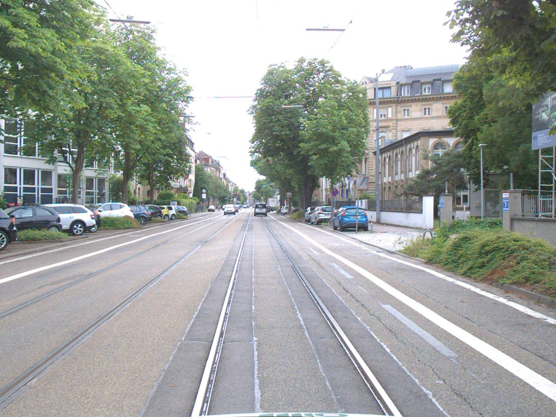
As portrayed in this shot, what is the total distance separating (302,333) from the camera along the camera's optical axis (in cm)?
658

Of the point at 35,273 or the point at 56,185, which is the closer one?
the point at 35,273

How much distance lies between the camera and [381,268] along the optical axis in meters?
13.9

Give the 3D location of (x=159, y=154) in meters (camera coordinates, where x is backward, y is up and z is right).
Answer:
(-50.68, 4.66, -10.70)

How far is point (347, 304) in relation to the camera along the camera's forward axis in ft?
28.8

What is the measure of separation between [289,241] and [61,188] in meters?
41.0

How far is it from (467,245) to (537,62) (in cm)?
506

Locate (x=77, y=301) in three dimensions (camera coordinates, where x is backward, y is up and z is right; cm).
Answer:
(-886, -140, -318)

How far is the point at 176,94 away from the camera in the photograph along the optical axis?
47218 mm

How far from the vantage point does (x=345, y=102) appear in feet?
188

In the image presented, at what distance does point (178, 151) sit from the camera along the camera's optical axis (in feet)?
193

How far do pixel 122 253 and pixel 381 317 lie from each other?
11.8 m

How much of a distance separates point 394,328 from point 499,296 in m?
3.72

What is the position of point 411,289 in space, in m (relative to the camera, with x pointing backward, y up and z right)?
(-10.39, -1.43, 2.46)

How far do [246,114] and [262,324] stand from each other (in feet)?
171

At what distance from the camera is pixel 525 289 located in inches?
413

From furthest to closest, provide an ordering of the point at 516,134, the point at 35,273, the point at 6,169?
the point at 6,169 → the point at 516,134 → the point at 35,273

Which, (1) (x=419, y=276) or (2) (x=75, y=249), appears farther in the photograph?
(2) (x=75, y=249)

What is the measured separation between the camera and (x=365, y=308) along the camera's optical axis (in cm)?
836

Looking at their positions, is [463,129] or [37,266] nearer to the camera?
[37,266]

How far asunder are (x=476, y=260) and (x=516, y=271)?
169cm

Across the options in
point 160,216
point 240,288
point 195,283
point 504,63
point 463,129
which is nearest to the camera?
point 240,288

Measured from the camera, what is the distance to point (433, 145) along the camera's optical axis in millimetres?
52872
